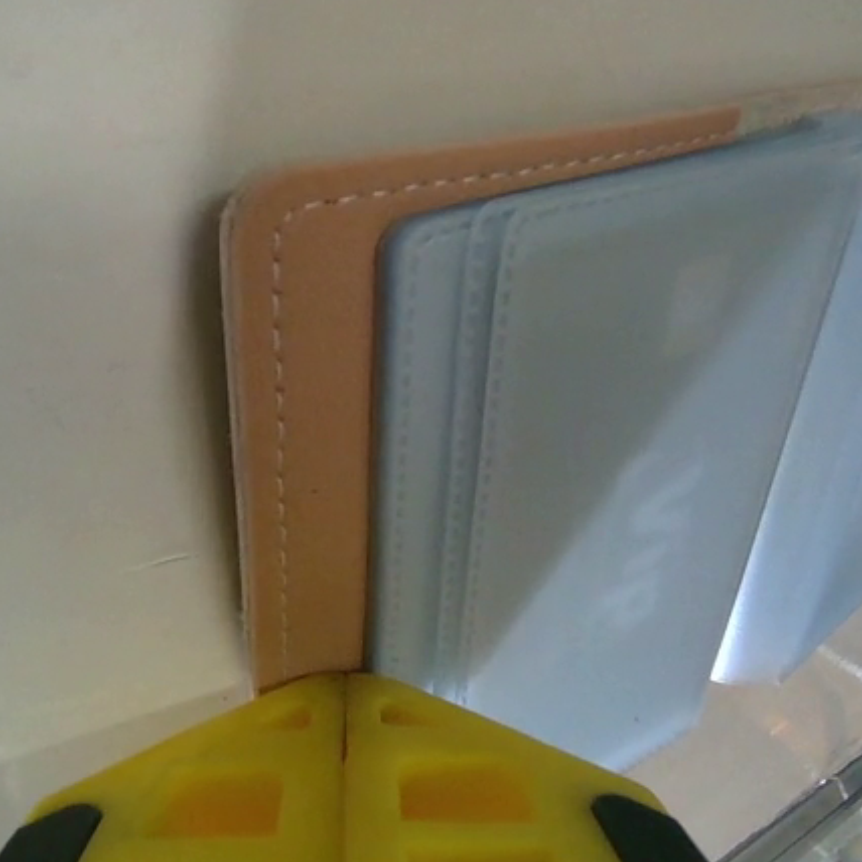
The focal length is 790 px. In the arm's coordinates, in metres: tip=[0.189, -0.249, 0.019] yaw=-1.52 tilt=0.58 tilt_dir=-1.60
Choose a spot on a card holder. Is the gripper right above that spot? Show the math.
Card holder: at (309, 444)
Spot straight below the gripper: (328, 695)
Gap right in the picture ≈ -0.005 m
Gap up in the picture ≈ 0.039 m
Picture right, in the arm's axes = (cos(yaw), sin(yaw)) = (cos(-1.52), sin(-1.52)) = (0.051, -0.999)
Picture up, in the arm's axes = (-sin(yaw), cos(yaw)) = (0.999, 0.051)
Move = gap right × picture right + gap up × picture up = -0.005 × (0.051, -0.999) + 0.039 × (0.999, 0.051) = (0.039, 0.007) m
New position = tip + move = (0.189, -0.249) + (0.039, 0.007) = (0.228, -0.242) m
Distance to move = √(0.039² + 0.007²) = 0.040 m
Lined up (within 0.02 m)? 0.040 ≥ 0.02, so no
